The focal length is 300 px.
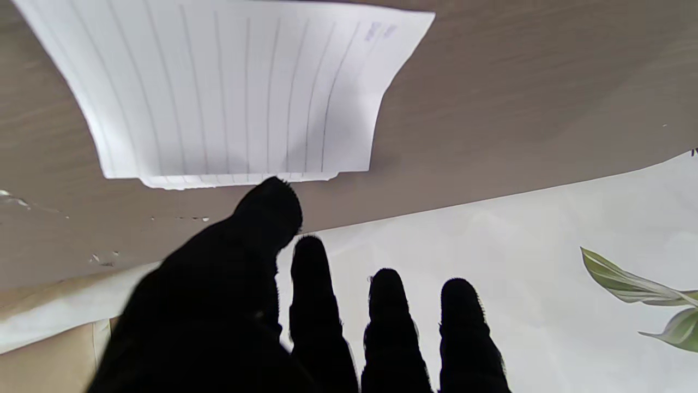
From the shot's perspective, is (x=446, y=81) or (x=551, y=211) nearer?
(x=446, y=81)

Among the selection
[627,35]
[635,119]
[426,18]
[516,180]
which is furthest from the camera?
[516,180]

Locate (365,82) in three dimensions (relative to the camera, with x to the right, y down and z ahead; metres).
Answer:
(0.010, -0.044, 0.110)

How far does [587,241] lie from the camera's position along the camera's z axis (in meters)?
0.32

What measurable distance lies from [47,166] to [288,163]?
110 millimetres

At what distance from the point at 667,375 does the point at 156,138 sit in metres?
0.45

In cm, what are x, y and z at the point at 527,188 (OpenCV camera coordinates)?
(21.0, -1.5, 32.8)

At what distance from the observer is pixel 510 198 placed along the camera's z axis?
0.35 m

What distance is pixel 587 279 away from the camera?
1.014 feet

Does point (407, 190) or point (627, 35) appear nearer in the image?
point (627, 35)

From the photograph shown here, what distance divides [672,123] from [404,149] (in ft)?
0.65

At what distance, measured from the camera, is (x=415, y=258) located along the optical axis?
347 mm

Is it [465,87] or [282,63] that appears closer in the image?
[282,63]

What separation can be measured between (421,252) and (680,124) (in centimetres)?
23.4

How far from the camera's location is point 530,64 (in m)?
0.12

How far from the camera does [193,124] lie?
0.11 m

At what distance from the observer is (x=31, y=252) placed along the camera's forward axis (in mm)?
257

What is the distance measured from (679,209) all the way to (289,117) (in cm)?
43.4

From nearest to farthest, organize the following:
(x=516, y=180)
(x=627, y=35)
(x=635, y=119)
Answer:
(x=627, y=35)
(x=635, y=119)
(x=516, y=180)

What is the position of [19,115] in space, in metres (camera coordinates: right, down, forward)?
(-0.109, -0.030, 0.100)

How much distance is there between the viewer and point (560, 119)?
0.17m

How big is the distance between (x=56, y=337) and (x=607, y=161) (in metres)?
0.73

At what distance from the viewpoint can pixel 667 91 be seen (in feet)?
0.52
